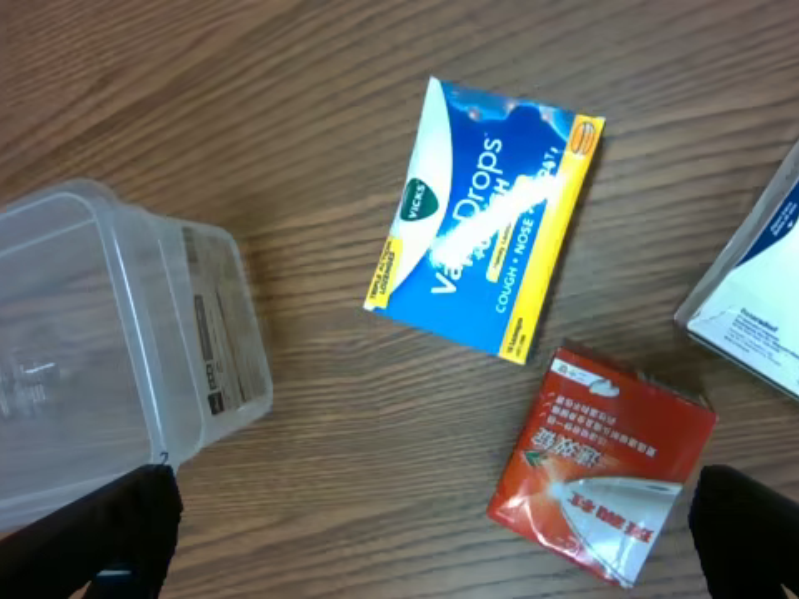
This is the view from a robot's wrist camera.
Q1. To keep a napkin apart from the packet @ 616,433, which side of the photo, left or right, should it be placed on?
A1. left

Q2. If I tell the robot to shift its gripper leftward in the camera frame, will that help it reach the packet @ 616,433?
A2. no

